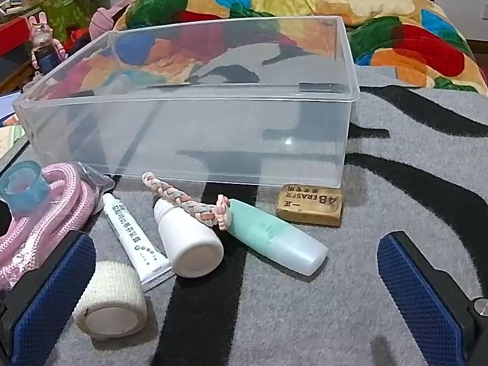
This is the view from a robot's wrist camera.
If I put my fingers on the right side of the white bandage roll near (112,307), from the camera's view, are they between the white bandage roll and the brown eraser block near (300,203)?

yes

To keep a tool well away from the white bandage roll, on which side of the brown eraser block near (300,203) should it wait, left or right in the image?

right

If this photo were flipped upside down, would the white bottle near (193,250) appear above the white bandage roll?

no

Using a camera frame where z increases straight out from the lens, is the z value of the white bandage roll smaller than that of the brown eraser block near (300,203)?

yes

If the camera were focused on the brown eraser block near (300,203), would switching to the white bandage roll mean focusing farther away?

no

